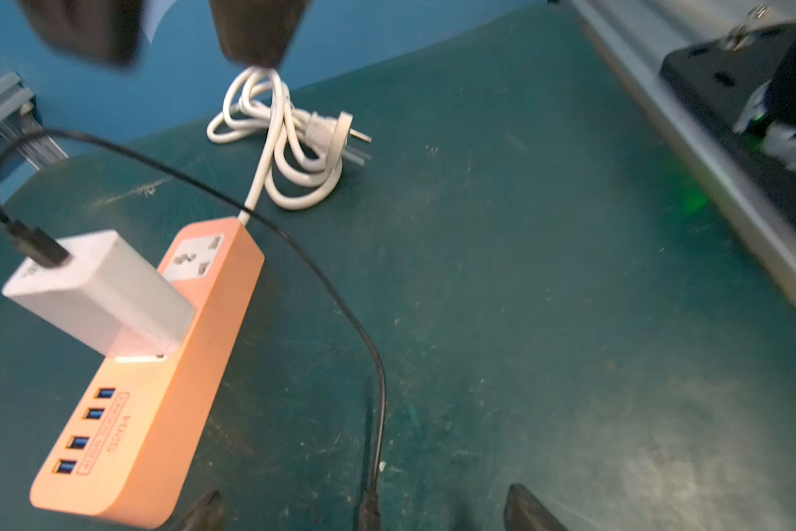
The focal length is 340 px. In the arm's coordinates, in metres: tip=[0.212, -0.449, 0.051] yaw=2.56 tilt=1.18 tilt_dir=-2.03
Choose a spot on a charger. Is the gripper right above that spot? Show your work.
Charger: pixel (99, 291)
Where the gripper would land: (394, 516)
Gap right in the image ≈ -0.094 m
Gap up in the image ≈ 0.063 m
Image right, in the arm's axes = (cos(yaw), sin(yaw)) = (cos(2.56), sin(2.56)) = (-0.836, 0.549)
Image up, in the arm's axes = (-sin(yaw), cos(yaw)) = (-0.549, -0.836)
Move = gap right × image right + gap up × image up = -0.094 × (-0.836, 0.549) + 0.063 × (-0.549, -0.836) = (0.044, -0.104) m
New position = tip + move = (0.212, -0.449) + (0.044, -0.104) = (0.256, -0.553) m
Length of the move = √(0.044² + (-0.104)²) = 0.113 m
Lined up (within 0.02 m)? 0.113 ≥ 0.02, so no
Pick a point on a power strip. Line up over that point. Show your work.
Power strip: pixel (174, 392)
Where the gripper would land: (394, 516)
Gap right in the image ≈ -0.090 m
Gap up in the image ≈ 0.045 m
Image right, in the arm's axes = (cos(yaw), sin(yaw)) = (cos(2.56), sin(2.56)) = (-0.836, 0.549)
Image up, in the arm's axes = (-sin(yaw), cos(yaw)) = (-0.549, -0.836)
Move = gap right × image right + gap up × image up = -0.090 × (-0.836, 0.549) + 0.045 × (-0.549, -0.836) = (0.051, -0.087) m
New position = tip + move = (0.212, -0.449) + (0.051, -0.087) = (0.263, -0.536) m
Length of the move = √(0.051² + (-0.087)²) = 0.101 m
Lined up to begin with (within 0.02 m)? 0.101 ≥ 0.02, so no
